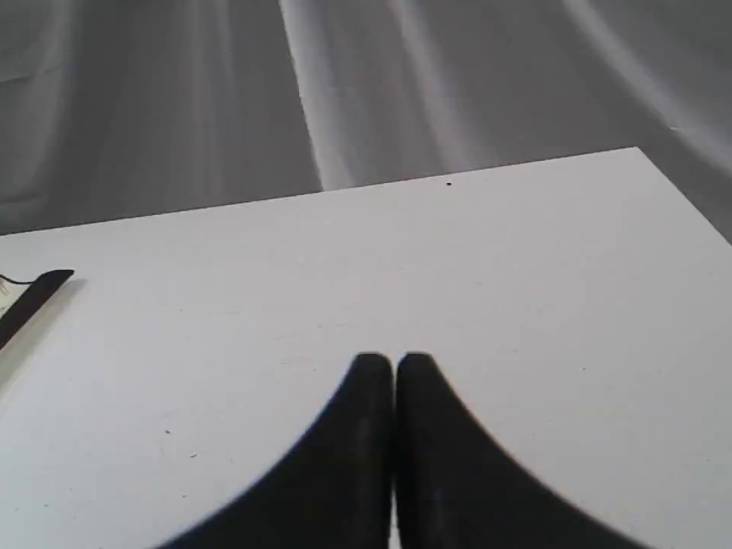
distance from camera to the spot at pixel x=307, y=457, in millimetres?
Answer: 80
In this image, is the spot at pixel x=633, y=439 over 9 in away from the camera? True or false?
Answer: true
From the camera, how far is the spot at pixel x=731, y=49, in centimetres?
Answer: 62.4
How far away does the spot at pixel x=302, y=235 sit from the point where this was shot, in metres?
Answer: 0.512
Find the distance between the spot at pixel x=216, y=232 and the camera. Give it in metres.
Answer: 0.540
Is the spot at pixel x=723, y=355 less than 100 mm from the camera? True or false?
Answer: false
